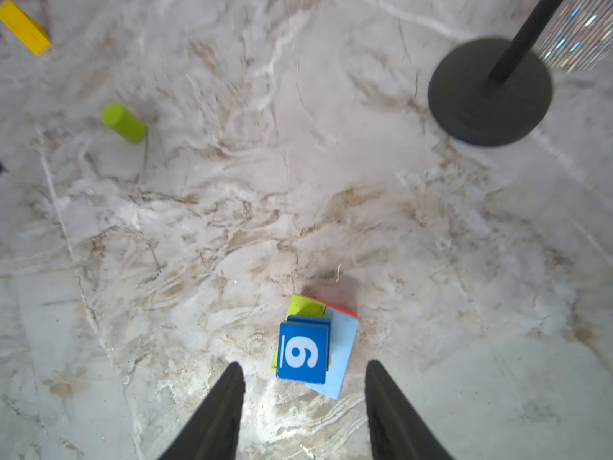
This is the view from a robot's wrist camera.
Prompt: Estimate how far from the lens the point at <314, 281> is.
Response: approximately 26.7 cm

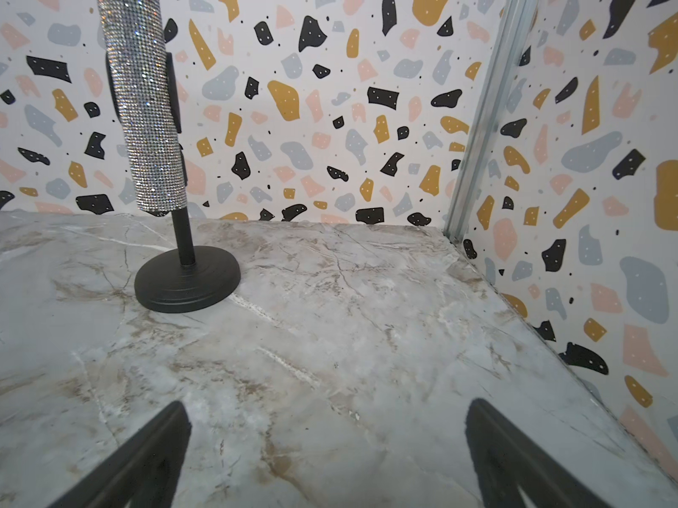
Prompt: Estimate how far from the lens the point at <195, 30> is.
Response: approximately 40.1 cm

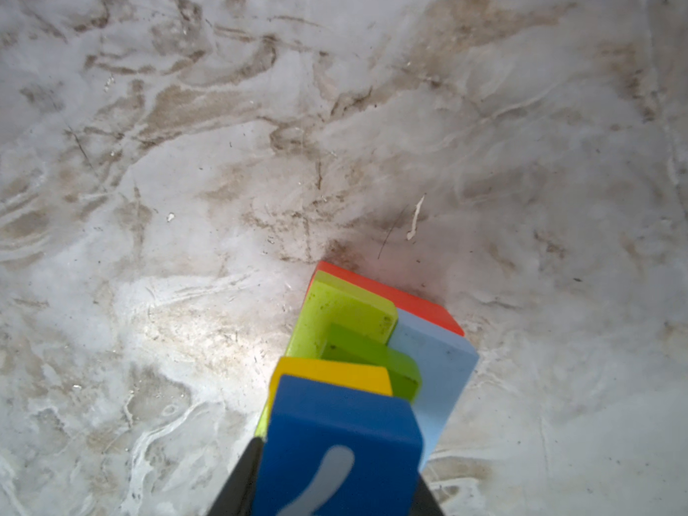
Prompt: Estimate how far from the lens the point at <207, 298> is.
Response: approximately 15.5 cm

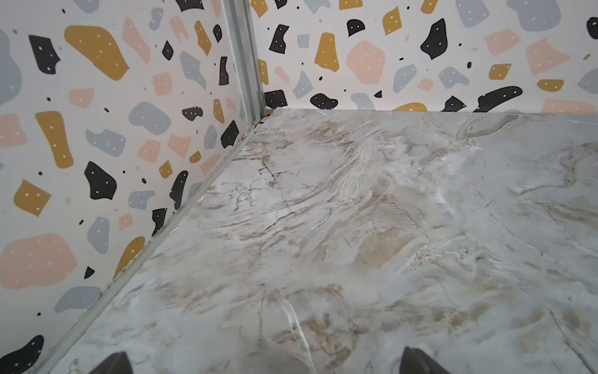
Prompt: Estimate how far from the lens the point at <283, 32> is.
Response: approximately 47.2 cm

